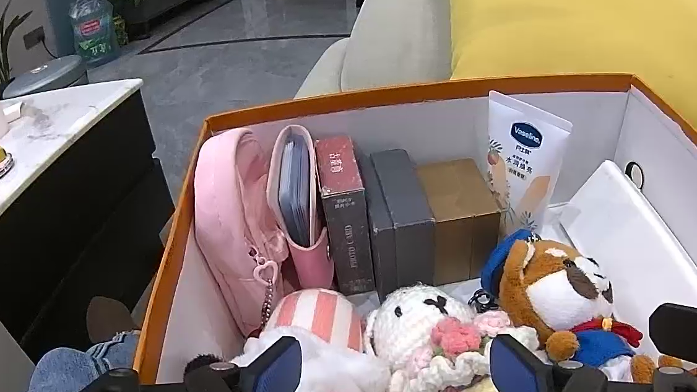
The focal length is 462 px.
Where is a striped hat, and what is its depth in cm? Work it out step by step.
Position in the image: (322, 317)
Edges: (278, 304), (361, 325)
Span in pixels = sqrt((361 - 278)^2 + (325 - 304)^2) = 86 px
Actual span ≈ 4.2 cm
Depth = focal length * actual span / span in pixels = 462 * 4.2 / 86 = 22.6 cm
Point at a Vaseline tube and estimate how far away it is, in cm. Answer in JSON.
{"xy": [523, 156], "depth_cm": 26.3}
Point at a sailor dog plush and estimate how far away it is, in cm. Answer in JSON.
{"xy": [570, 292], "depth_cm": 21.8}
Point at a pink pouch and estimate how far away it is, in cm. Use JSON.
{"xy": [228, 211], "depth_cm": 21.2}
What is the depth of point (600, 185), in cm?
29.6
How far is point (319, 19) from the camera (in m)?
2.277
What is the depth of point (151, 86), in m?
1.656
